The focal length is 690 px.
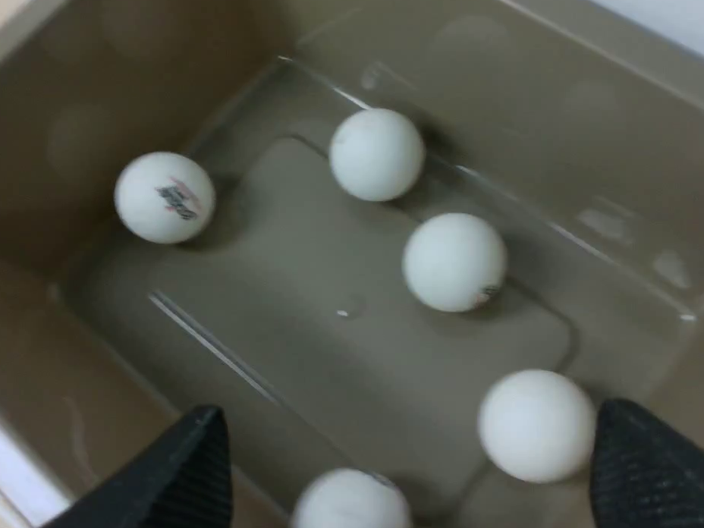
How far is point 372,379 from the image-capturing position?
0.283 m

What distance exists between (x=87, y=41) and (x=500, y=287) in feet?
0.642

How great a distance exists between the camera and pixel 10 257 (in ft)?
0.997

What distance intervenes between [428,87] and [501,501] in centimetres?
17.2

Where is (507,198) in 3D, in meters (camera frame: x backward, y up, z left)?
(-0.303, 0.029, -0.069)

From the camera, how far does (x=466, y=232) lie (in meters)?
0.260

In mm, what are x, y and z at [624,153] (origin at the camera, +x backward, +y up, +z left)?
(-242, 39, -97)

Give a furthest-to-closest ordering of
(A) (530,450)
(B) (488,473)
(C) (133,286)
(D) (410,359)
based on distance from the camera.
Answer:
(C) (133,286), (D) (410,359), (B) (488,473), (A) (530,450)

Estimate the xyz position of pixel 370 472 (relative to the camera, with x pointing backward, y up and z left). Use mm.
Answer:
(-270, -82, -7)

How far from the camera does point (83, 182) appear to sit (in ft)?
1.032

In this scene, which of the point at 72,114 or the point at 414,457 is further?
the point at 72,114

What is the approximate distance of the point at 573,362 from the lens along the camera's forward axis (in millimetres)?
272

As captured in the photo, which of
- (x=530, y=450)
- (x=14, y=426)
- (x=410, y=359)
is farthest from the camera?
(x=410, y=359)

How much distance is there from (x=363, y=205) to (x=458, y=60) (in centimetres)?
7.8

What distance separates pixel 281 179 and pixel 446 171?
0.253 ft

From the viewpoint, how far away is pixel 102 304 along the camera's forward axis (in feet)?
1.044

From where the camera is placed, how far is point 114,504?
86 mm

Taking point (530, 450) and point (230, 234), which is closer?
point (530, 450)

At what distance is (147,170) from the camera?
0.296 metres

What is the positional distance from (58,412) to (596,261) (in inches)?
8.34

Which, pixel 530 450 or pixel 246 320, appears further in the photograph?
pixel 246 320

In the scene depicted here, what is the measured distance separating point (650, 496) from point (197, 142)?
0.953 ft

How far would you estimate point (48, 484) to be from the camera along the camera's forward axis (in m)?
0.197
